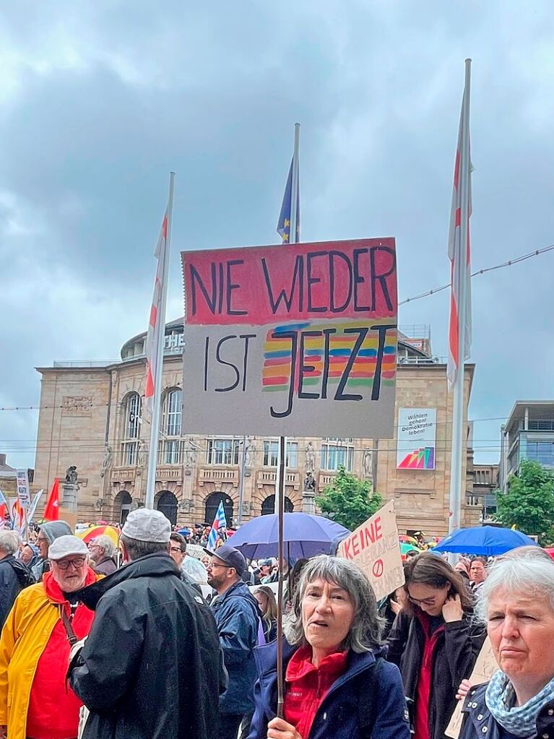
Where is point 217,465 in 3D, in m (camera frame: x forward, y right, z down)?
(55.19, -3.94, 6.40)

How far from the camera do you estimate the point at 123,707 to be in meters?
3.26

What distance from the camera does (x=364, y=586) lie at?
310 cm

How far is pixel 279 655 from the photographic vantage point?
2.88 m

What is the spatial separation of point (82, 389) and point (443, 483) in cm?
2785

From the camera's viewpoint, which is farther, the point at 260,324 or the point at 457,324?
the point at 457,324

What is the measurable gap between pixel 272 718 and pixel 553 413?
71.0 metres

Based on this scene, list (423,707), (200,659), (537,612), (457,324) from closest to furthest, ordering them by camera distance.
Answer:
(537,612) → (200,659) → (423,707) → (457,324)

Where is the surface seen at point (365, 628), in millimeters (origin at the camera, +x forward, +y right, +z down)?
(3035, 323, 949)

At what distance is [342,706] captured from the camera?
283cm

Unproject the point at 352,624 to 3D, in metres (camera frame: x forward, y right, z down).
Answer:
(3.02, 0.27, 0.93)

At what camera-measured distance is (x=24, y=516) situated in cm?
1684

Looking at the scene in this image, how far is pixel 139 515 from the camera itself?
12.2 ft

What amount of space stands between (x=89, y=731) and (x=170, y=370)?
54807mm

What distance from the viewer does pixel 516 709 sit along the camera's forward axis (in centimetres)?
230

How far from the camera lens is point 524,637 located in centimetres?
236

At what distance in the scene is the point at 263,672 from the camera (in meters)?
3.05

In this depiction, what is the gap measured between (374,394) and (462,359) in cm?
819

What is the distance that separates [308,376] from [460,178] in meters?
9.45

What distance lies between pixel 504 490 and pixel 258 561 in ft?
210

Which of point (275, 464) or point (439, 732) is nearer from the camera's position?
point (439, 732)

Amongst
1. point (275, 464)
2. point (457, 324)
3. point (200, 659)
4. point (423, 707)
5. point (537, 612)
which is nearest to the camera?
point (537, 612)

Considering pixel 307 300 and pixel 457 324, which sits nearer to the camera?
pixel 307 300
